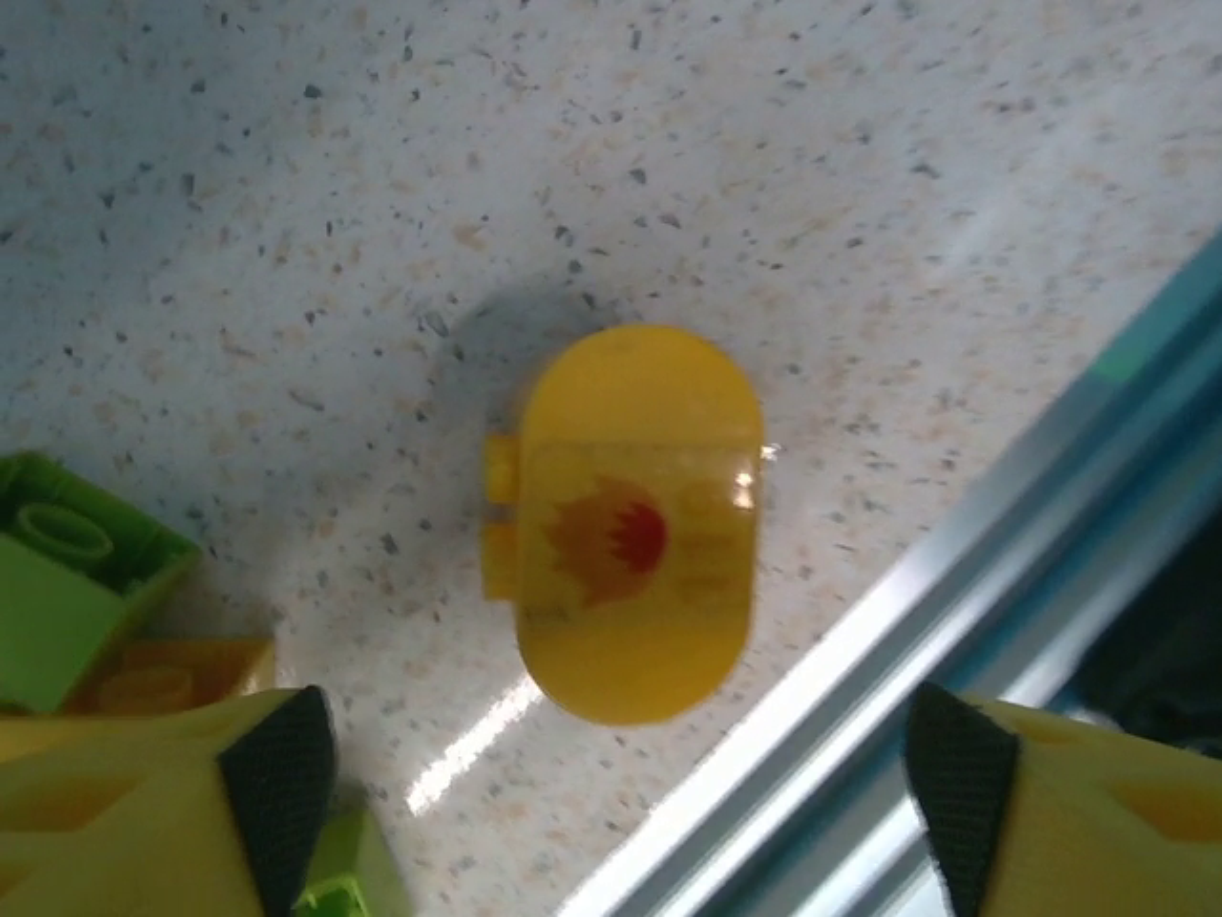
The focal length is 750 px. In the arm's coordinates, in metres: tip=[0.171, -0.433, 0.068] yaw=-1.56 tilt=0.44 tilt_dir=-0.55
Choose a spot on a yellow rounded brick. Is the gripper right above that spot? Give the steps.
Yellow rounded brick: at (619, 526)
Where the gripper would land: (587, 667)
Gap right in the image: about 0.005 m
Gap up in the image: about 0.022 m
Image right, in the arm's axes = (cos(yaw), sin(yaw)) = (cos(-1.56), sin(-1.56)) = (0.011, -1.000)
Image up, in the arm's axes = (-sin(yaw), cos(yaw)) = (1.000, 0.011)
Move = gap right * image right + gap up * image up = 0.005 * (0.011, -1.000) + 0.022 * (1.000, 0.011) = (0.022, -0.005) m
Target = tip + move = (0.171, -0.433) + (0.022, -0.005) = (0.193, -0.438) m
Length of the move = sqrt(0.022^2 + (-0.005)^2) = 0.023 m
Lined up (within 0.02 m)? 0.023 >= 0.02, so no
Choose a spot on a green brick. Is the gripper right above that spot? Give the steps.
Green brick: at (65, 591)
Where the gripper would land: (587, 667)
Gap right in the image: about -0.071 m
Gap up in the image: about 0.016 m
Image right, in the arm's axes = (cos(yaw), sin(yaw)) = (cos(-1.56), sin(-1.56)) = (0.011, -1.000)
Image up, in the arm's axes = (-sin(yaw), cos(yaw)) = (1.000, 0.011)
Move = gap right * image right + gap up * image up = -0.071 * (0.011, -1.000) + 0.016 * (1.000, 0.011) = (0.015, 0.071) m
Target = tip + move = (0.171, -0.433) + (0.015, 0.071) = (0.186, -0.362) m
Length of the move = sqrt(0.015^2 + 0.071^2) = 0.073 m
Lined up (within 0.02 m)? 0.073 >= 0.02, so no
